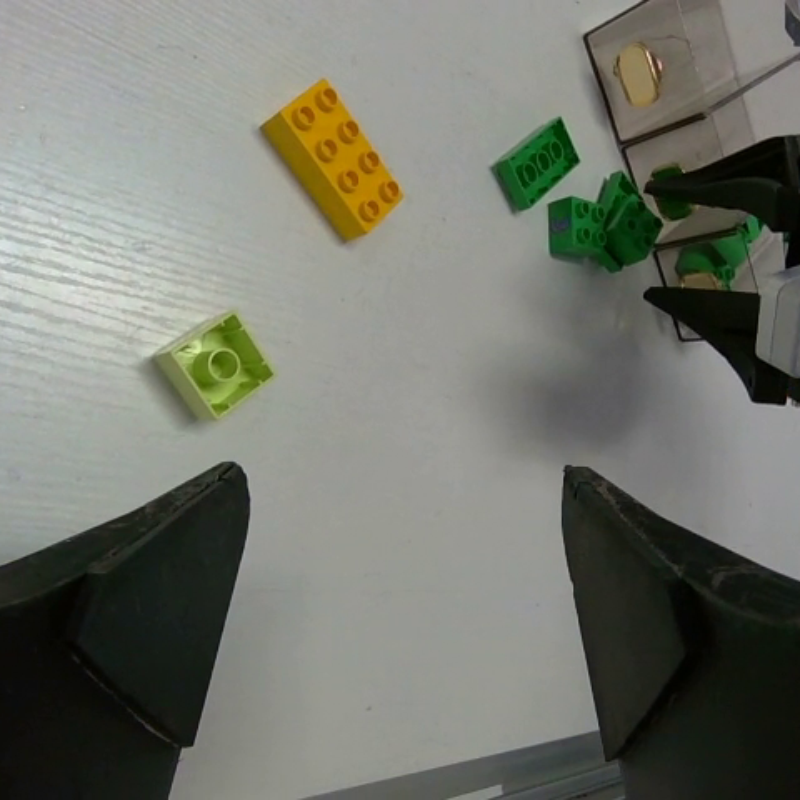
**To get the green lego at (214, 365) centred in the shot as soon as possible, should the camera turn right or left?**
left

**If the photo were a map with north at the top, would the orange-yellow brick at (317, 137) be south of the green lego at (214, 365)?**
no

